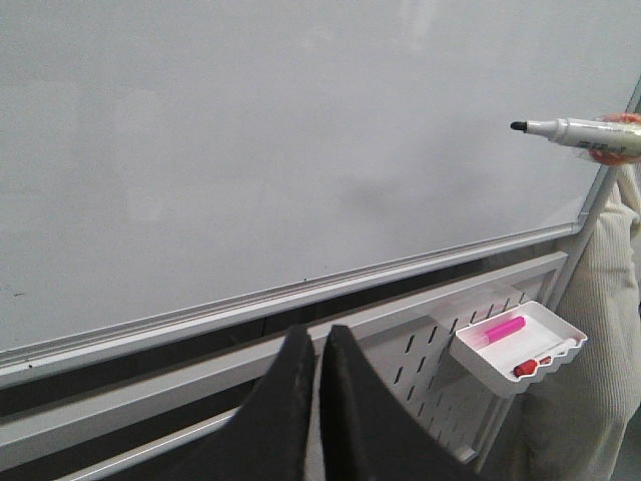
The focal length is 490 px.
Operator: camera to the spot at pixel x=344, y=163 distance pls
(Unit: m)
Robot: 0.334 m
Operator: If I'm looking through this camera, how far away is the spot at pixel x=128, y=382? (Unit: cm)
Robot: 30.6 cm
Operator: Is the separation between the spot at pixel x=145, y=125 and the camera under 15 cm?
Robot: nope
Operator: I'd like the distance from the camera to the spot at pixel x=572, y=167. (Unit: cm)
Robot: 58.0 cm
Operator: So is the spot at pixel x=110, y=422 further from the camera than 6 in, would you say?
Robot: yep
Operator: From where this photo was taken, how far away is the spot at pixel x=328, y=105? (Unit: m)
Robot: 0.304 m
